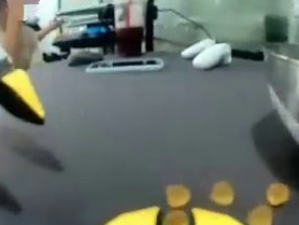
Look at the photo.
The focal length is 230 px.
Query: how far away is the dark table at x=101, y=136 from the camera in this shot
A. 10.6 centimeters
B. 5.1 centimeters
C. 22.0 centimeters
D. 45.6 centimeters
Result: C. 22.0 centimeters
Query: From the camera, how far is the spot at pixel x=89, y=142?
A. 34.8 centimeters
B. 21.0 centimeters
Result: B. 21.0 centimeters
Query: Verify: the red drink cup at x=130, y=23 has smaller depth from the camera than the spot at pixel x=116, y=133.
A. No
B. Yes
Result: A. No
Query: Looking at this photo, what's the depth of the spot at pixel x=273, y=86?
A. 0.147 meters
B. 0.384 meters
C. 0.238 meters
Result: A. 0.147 meters
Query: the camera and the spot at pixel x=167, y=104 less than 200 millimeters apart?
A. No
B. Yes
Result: A. No
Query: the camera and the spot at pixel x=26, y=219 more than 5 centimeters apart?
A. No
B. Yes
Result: B. Yes
